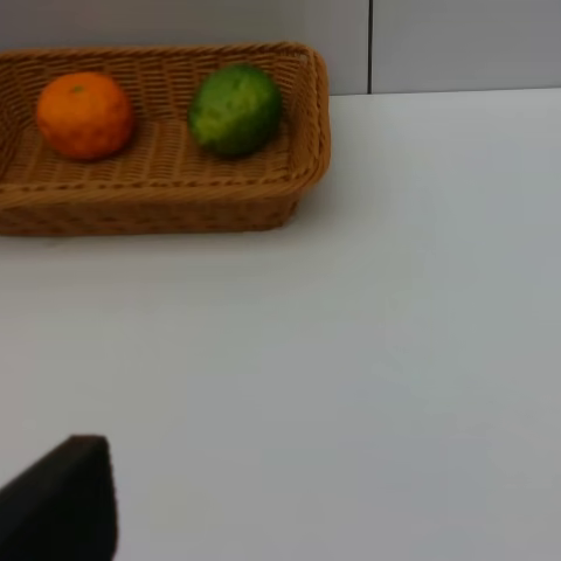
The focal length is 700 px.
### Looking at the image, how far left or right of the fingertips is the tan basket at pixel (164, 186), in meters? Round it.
0.12 m left

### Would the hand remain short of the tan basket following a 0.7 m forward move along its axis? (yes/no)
No

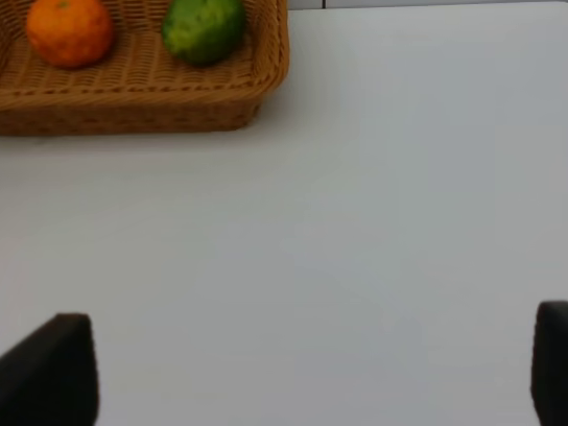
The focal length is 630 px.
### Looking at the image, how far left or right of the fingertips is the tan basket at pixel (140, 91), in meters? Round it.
0.12 m left

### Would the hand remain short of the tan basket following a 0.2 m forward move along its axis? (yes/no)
Yes

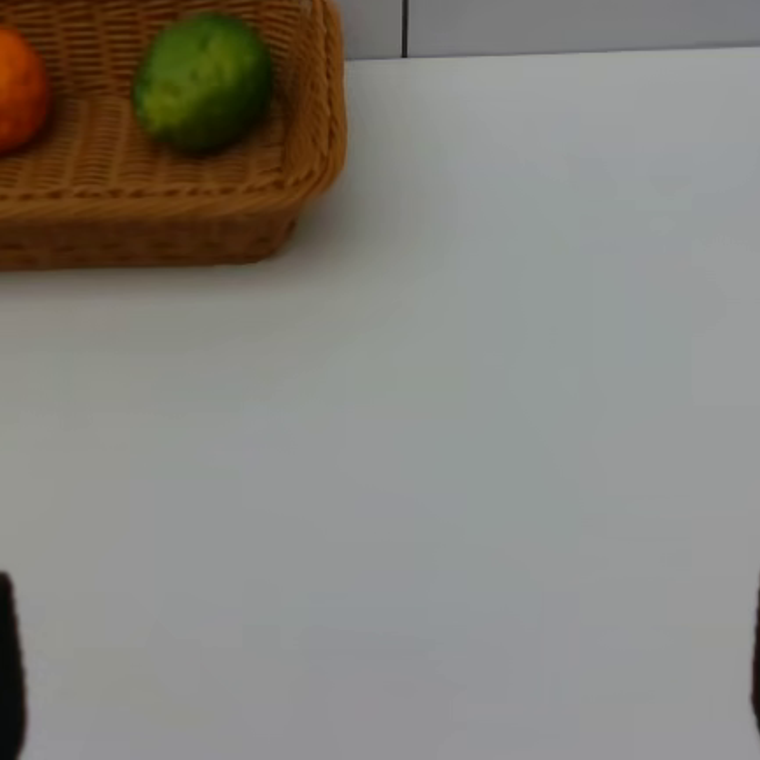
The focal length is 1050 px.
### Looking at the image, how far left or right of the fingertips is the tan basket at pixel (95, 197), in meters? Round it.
0.12 m left

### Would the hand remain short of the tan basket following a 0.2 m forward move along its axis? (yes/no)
Yes

